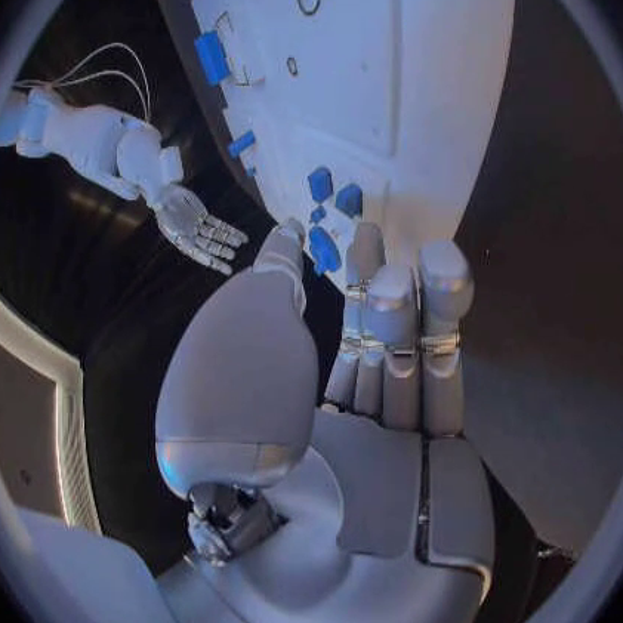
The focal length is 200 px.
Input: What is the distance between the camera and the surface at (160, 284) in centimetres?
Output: 76.5 centimeters
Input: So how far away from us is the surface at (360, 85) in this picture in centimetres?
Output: 8.3 centimeters
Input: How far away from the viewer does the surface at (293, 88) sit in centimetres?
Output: 12.3 centimeters
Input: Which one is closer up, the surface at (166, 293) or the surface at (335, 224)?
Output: the surface at (335, 224)
